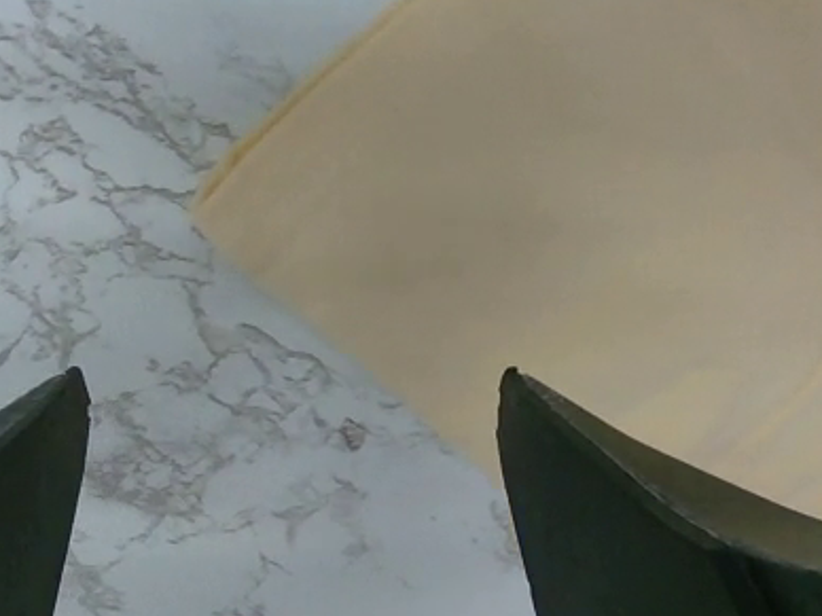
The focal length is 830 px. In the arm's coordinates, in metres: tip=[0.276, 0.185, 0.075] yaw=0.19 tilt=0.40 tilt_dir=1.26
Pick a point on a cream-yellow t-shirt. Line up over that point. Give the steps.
Cream-yellow t-shirt: at (687, 180)
Going straight down, the gripper lands at: (238, 237)
Gap right in the image ≈ 0.122 m
Gap up in the image ≈ 0.006 m
Image right, in the arm's axes = (cos(yaw), sin(yaw)) = (cos(0.19), sin(0.19)) = (0.982, 0.189)
Image up, in the arm's axes = (-sin(yaw), cos(yaw)) = (-0.189, 0.982)
Move = gap right * image right + gap up * image up = 0.122 * (0.982, 0.189) + 0.006 * (-0.189, 0.982) = (0.119, 0.029) m
Goal = tip + move = (0.276, 0.185) + (0.119, 0.029) = (0.395, 0.214) m
Length of the move = sqrt(0.119^2 + 0.029^2) = 0.122 m
Already lined up (within 0.02 m)? 0.122 >= 0.02, so no
